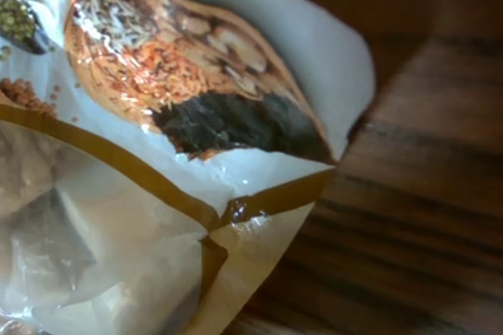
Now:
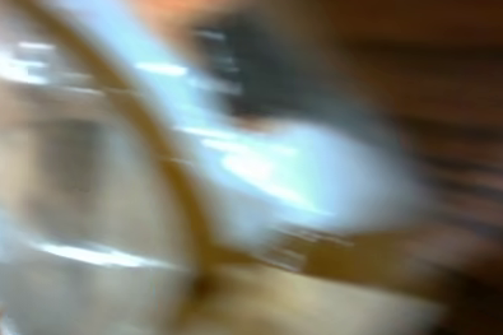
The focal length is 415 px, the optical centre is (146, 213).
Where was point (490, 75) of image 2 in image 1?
out of view
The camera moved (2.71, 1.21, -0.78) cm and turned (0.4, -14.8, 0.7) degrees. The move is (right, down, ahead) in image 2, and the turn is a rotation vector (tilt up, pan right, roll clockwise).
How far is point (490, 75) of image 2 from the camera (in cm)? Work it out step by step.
Match in image 1: out of view, so can't triangulate
Estimated depth ≈ 5.0 cm
